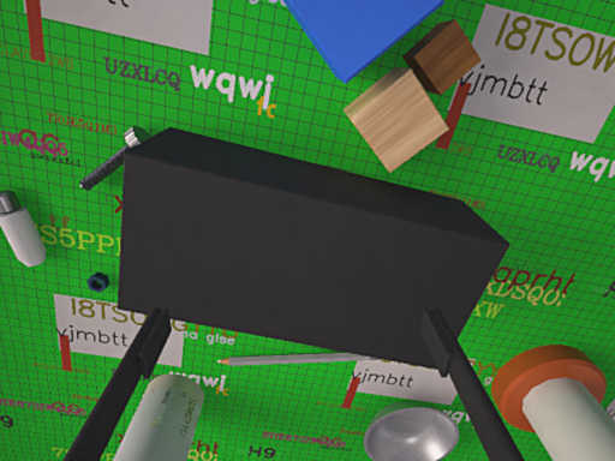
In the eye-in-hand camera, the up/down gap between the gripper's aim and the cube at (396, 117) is 6.3 cm up.
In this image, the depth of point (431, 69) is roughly 19.6 cm.
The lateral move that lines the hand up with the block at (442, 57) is 7.8 cm right.
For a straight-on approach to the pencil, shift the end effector 0.5 cm left and 13.8 cm down.
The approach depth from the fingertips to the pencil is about 12.0 cm.
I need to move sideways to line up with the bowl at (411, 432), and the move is 10.8 cm right.
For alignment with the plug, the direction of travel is left.
